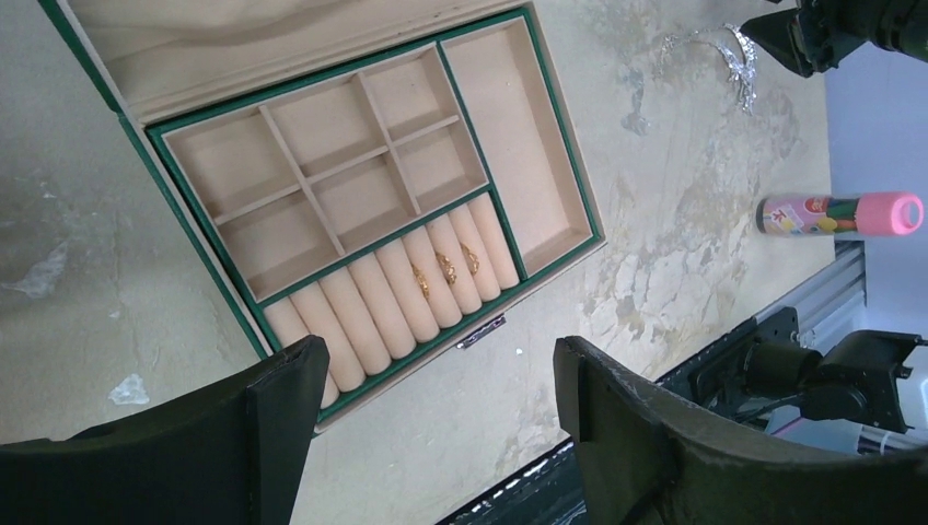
quick one: does the lid @ <192, 51> move right or left to get to the box @ <349, 130>?
[A] right
[B] left
Answer:
A
do the fingertips undershoot the box @ <349, 130> when the gripper goes 30 cm forward?
[A] Yes
[B] No
Answer:
B
Which vertical direction in the frame gets the lid @ <192, 51> over to the box @ <349, 130>?
[A] up
[B] down
Answer:
B
